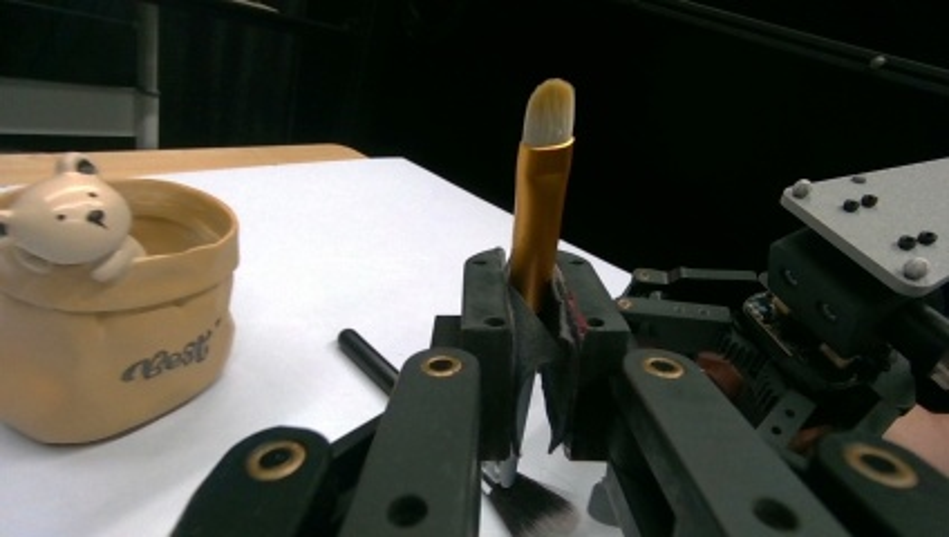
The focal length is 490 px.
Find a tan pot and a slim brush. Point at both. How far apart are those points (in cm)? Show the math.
Tan pot: at (110, 325), depth ~ 16.2 cm
Slim brush: at (542, 191), depth ~ 8.9 cm
Difference across the image ~ 13.9 cm
Depth difference = 16.2 - 8.9 = 7.3 cm
Total distance = sqrt(difference across the image**2 + depth difference**2) = sqrt(13.9**2 + 7.3**2) = 15.7 cm
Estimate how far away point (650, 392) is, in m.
0.065
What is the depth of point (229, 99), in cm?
194.1
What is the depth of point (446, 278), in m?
0.379
